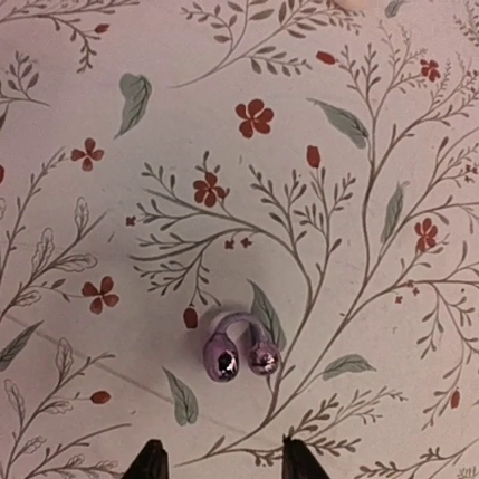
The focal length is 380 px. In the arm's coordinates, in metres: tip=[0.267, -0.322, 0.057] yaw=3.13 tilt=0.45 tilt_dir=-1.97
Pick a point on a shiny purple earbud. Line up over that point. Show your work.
Shiny purple earbud: pixel (221, 362)
Spot straight below the gripper: (201, 387)
Offset right in the image ~ 0.008 m
Offset up in the image ~ 0.012 m
Image right, in the arm's axes = (cos(yaw), sin(yaw)) = (cos(3.13), sin(3.13)) = (-1.000, 0.012)
Image up, in the arm's axes = (-sin(yaw), cos(yaw)) = (-0.012, -1.000)
Move = offset right * image right + offset up * image up = 0.008 * (-1.000, 0.012) + 0.012 * (-0.012, -1.000) = (-0.008, -0.012) m
Goal = tip + move = (0.267, -0.322) + (-0.008, -0.012) = (0.259, -0.334) m
Distance to move = sqrt((-0.008)**2 + (-0.012)**2) = 0.014 m
Lined up before moving (within 0.02 m)? 0.014 < 0.02, so yes
